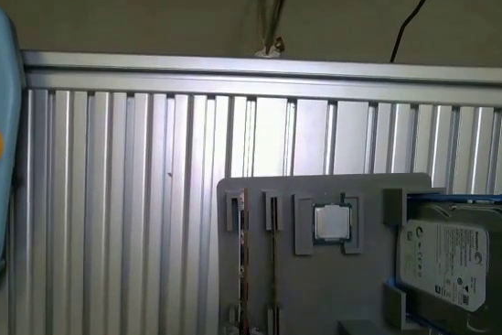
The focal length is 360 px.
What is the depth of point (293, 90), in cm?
34.4
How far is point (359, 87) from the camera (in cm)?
34.2
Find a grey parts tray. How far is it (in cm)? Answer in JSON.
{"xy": [329, 280], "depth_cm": 35.0}
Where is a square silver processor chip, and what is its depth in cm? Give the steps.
Position in the image: (331, 217)
Edge pixels: (331, 241), (332, 204)
Apparent size = √((332 − 331)² + (241 − 204)²) = 37 px
Physical size ≈ 3.4 cm
Depth = focal length × physical size ÷ apparent size = 360 × 3.4 ÷ 37 = 33.1 cm
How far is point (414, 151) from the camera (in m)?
0.344
